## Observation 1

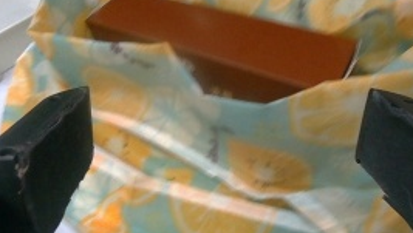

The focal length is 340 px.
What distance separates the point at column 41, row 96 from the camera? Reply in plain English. It's 0.232 m away.
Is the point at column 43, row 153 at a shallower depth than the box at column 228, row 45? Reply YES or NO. YES
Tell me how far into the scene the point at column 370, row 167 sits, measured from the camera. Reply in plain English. The camera is 0.091 m from the point at column 370, row 167.
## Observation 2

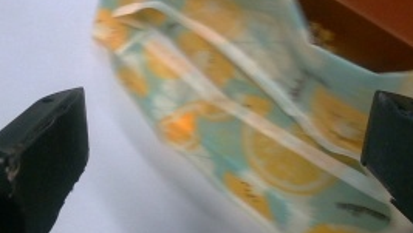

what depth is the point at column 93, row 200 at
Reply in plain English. The point at column 93, row 200 sits about 0.185 m away.
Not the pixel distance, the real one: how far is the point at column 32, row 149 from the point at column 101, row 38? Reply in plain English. The distance is about 0.179 m.
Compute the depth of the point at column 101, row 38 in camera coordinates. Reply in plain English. 0.231 m or so.
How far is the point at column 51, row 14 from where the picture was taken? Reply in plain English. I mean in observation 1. Approximately 0.215 m.
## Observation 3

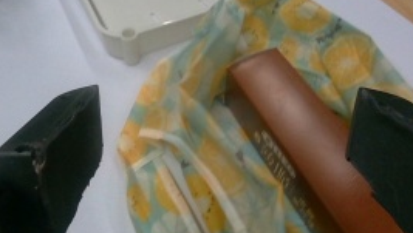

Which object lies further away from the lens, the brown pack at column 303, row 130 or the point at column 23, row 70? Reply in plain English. I think the point at column 23, row 70.
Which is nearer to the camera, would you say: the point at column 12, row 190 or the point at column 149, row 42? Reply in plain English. the point at column 12, row 190
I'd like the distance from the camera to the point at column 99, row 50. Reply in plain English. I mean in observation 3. About 0.345 m from the camera.
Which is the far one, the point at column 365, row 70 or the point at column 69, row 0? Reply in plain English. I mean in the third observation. the point at column 69, row 0
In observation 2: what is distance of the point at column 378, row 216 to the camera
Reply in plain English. Close to 0.157 m.
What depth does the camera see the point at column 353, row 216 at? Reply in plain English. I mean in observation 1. Approximately 0.151 m.
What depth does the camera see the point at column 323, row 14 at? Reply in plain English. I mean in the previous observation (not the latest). Roughly 0.190 m.
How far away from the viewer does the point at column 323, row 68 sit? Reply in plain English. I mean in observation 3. I'd say 0.307 m.
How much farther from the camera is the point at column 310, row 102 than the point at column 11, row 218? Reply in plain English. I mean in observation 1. 0.060 m.
